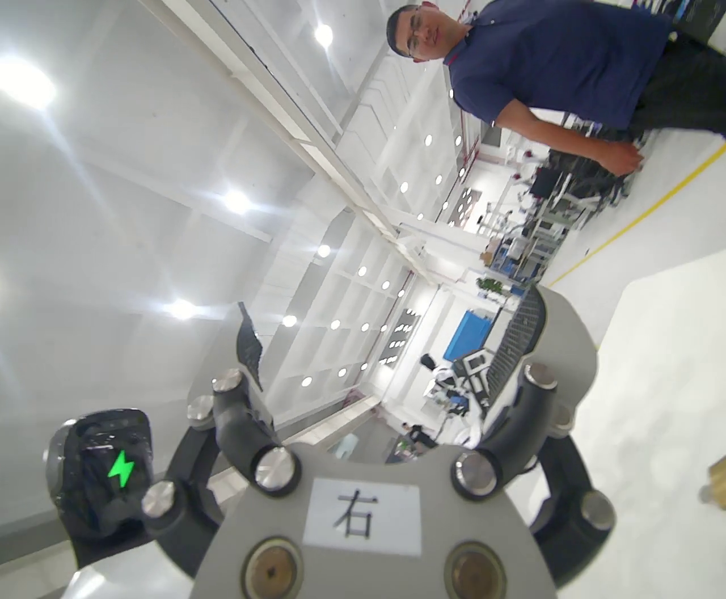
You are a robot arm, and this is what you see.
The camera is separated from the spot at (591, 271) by 3.35 m.
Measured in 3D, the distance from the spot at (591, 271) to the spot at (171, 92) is 5.48 m.
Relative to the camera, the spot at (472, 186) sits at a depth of 8.55 m.
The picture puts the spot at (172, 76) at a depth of 2.84 m.
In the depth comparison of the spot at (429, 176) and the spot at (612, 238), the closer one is the spot at (612, 238).
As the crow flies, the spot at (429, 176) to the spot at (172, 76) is 6.23 m.
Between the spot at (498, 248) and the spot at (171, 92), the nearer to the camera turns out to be the spot at (171, 92).
